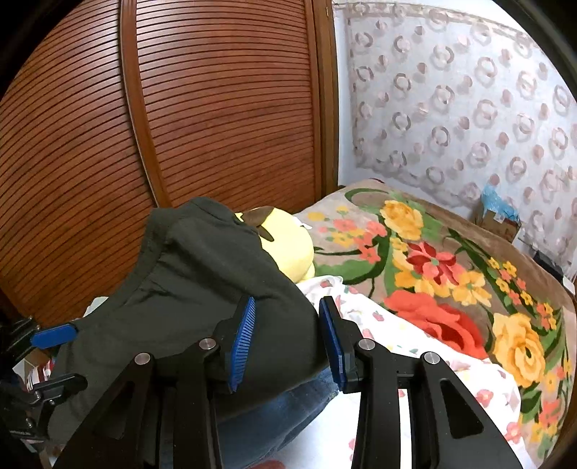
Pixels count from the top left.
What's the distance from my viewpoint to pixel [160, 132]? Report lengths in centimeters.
47.1 centimeters

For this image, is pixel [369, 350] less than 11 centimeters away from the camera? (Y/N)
Y

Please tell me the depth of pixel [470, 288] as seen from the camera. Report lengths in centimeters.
51.6 centimeters

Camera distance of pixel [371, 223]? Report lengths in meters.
0.763 meters

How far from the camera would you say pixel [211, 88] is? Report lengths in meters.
0.504 meters

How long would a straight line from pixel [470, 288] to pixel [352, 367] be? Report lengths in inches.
28.3 inches

